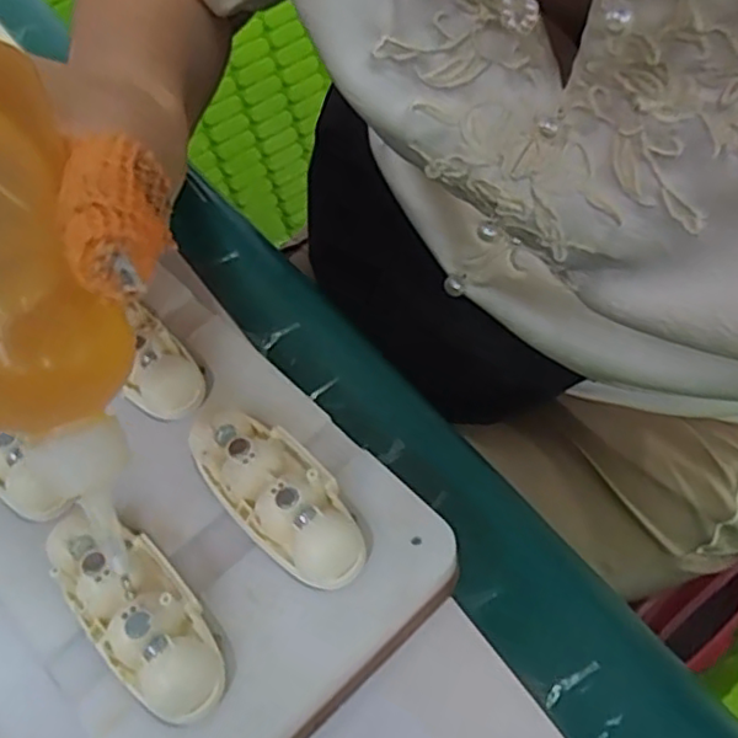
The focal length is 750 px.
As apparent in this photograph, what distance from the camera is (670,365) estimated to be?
0.951 feet

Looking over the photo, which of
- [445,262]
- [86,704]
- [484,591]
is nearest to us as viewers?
[86,704]

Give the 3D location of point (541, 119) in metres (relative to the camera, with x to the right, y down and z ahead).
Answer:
(0.061, -0.088, 0.265)

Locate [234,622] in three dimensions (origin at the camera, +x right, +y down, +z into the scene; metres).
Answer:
(-0.034, 0.064, 0.190)

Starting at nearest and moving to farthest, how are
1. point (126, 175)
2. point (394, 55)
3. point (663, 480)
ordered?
point (126, 175)
point (394, 55)
point (663, 480)

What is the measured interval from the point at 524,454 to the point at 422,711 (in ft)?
0.70

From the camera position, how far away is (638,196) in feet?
0.82

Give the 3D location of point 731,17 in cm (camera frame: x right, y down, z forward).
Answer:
(9.7, -9.4, 20.0)

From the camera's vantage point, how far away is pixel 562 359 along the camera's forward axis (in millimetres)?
316

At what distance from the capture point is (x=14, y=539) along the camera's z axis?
213mm

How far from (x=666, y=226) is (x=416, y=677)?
0.16m

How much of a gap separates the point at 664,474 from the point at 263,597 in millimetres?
259

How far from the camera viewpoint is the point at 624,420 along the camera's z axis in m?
0.39

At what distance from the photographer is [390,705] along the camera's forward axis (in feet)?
0.63

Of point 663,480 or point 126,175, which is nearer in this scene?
point 126,175

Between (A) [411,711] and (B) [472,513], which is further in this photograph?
(B) [472,513]

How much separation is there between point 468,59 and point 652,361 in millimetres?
134

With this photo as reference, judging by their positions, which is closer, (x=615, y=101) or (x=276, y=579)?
(x=276, y=579)

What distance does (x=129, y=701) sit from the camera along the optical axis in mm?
181

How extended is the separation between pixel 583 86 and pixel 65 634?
227mm

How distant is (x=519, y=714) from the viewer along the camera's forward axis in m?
0.19

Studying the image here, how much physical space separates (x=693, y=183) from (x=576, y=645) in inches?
5.70

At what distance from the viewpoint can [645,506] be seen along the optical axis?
38.6 centimetres
